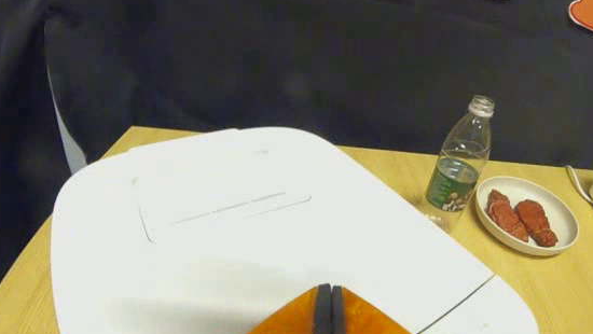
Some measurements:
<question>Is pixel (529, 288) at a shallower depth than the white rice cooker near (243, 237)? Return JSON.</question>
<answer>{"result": false}</answer>
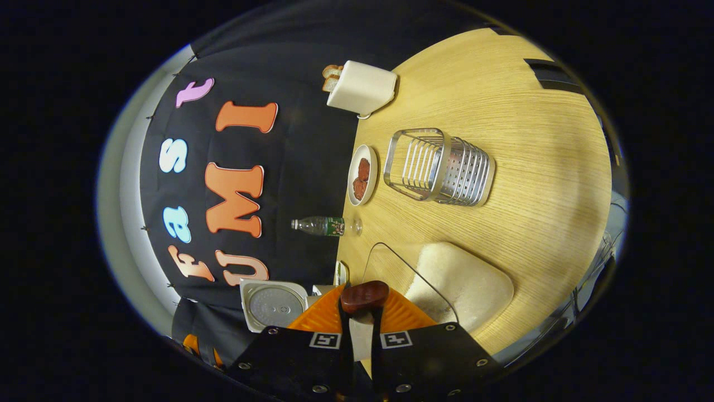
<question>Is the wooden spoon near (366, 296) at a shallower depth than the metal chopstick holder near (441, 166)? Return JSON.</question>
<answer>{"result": true}</answer>
